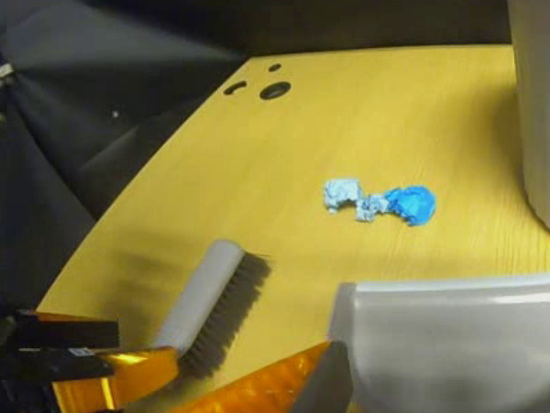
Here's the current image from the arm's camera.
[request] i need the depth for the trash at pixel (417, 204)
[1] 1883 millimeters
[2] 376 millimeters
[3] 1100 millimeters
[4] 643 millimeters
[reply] [2] 376 millimeters
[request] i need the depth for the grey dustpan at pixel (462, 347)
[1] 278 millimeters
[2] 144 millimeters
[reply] [1] 278 millimeters
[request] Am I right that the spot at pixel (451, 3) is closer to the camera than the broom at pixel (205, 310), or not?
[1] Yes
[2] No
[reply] [2] No
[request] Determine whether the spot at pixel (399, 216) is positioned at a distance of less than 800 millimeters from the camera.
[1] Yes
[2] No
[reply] [1] Yes
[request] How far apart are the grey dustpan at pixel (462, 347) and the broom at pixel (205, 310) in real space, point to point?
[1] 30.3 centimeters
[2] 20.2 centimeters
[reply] [2] 20.2 centimeters
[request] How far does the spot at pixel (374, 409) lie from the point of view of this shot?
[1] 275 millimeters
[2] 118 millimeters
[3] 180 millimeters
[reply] [1] 275 millimeters
